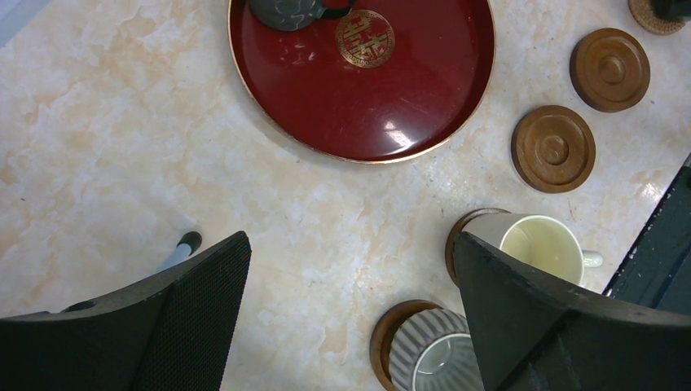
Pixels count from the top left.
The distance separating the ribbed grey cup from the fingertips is 0.226 m.
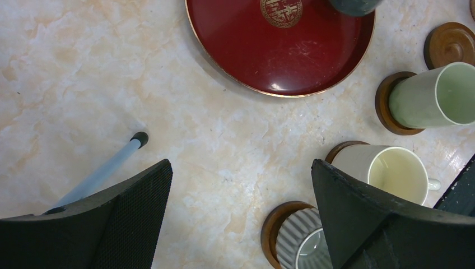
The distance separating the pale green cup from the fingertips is 0.314 m.
